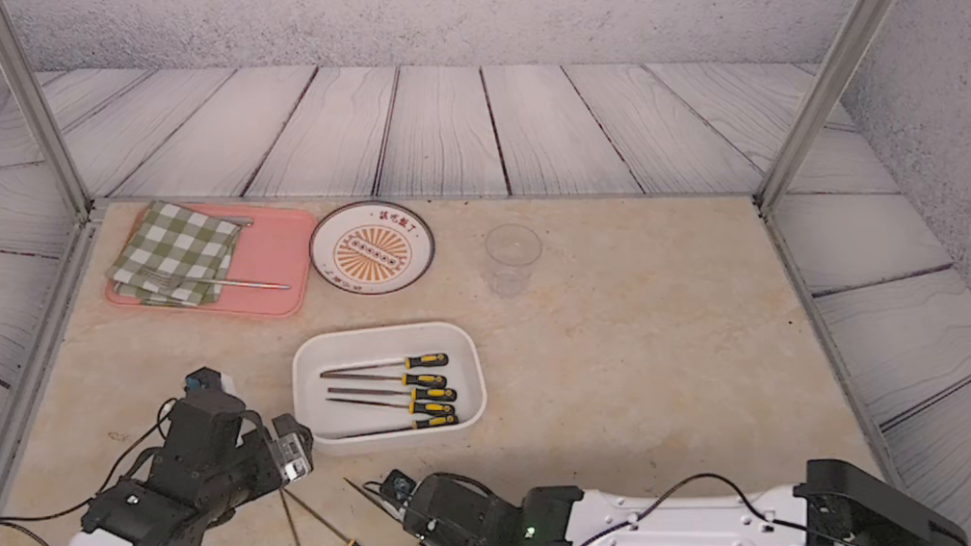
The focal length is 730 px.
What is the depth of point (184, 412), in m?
0.636
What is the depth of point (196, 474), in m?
0.631
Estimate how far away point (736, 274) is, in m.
1.139
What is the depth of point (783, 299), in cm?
110.9
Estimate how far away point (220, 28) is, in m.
1.036
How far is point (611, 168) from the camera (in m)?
1.233
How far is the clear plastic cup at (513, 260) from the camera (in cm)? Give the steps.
Endpoints: (513, 223), (513, 296)
Real size: about 11.0 cm
Size in pixels = 296 - 223 = 73 px
Distance from the camera = focal length * real size / size in pixels = 730 * 11.0 / 73 = 110.0 cm
